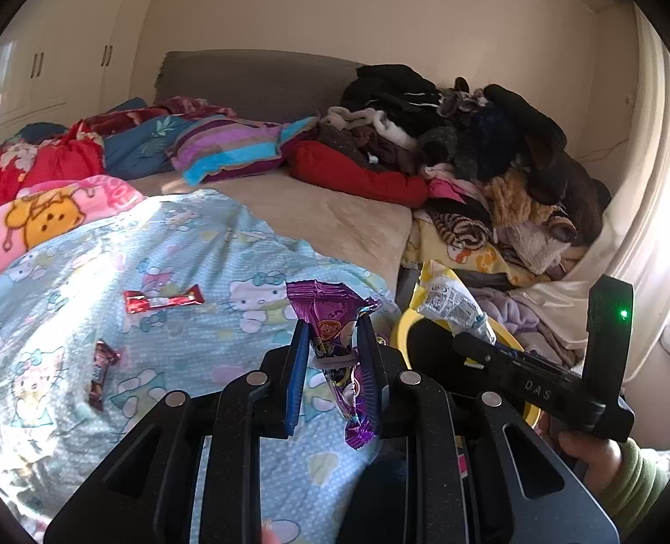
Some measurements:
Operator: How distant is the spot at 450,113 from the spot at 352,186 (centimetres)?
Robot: 54.7 cm
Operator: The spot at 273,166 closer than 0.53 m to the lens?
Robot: nope
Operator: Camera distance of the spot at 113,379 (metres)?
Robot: 0.195 m
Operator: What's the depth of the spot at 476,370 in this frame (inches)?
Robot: 7.8 in
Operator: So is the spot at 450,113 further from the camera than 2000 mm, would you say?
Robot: nope
